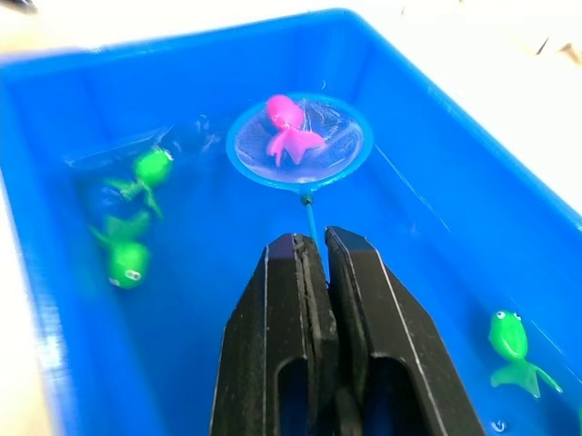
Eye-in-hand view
The spot at column 253, row 126 to the pink fish at column 289, row 129, how far in inches?
roughly 0.8 inches
